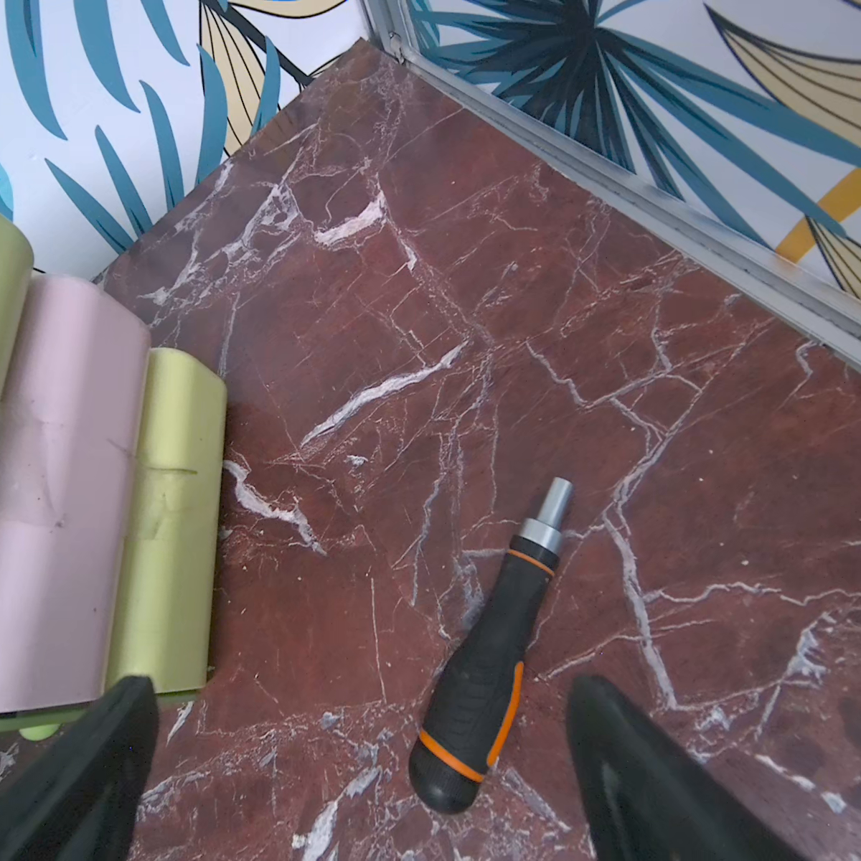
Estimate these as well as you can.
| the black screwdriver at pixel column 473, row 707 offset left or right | right: 4.9 cm |
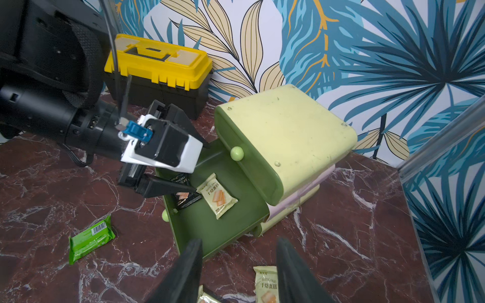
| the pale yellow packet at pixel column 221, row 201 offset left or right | left: 3.7 cm |
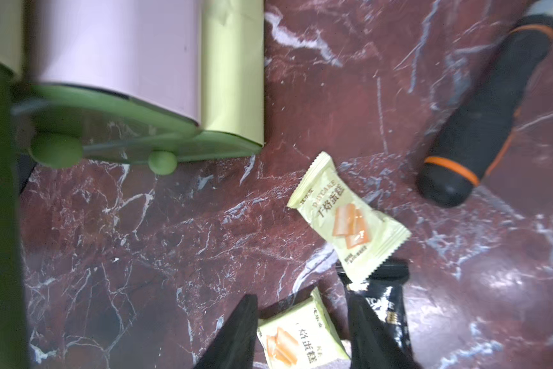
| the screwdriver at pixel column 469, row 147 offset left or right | right: 9.9 cm |
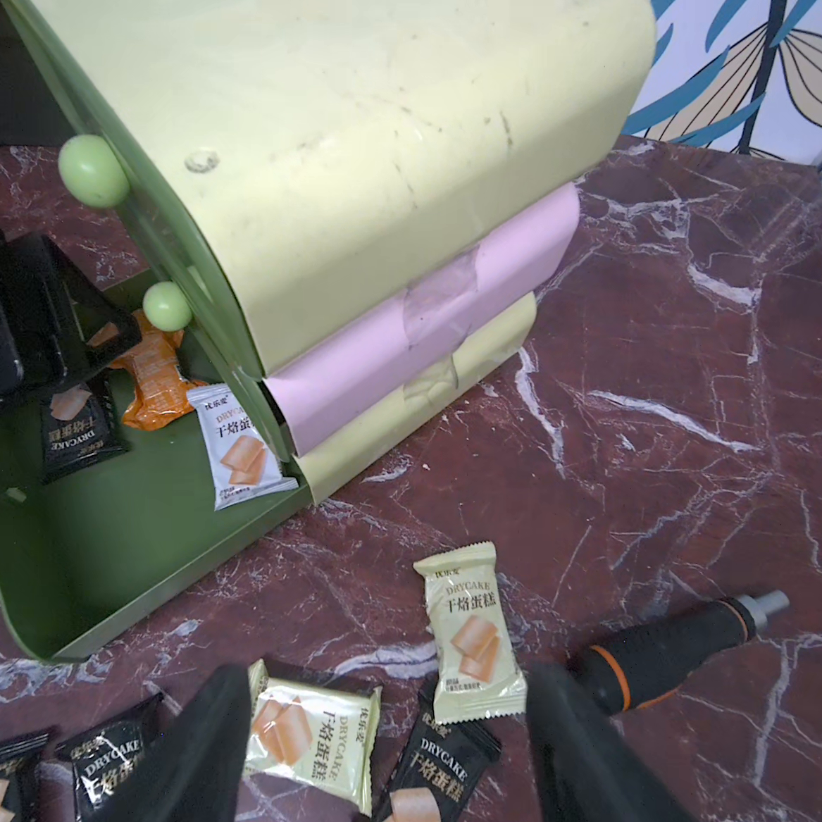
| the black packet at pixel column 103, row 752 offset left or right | left: 14.9 cm |
